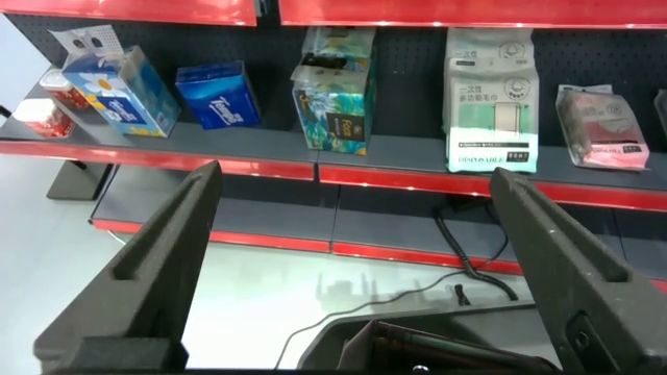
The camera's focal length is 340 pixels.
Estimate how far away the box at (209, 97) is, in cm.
75.2
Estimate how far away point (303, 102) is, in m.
0.636
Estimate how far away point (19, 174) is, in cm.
160.4
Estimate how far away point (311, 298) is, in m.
1.138
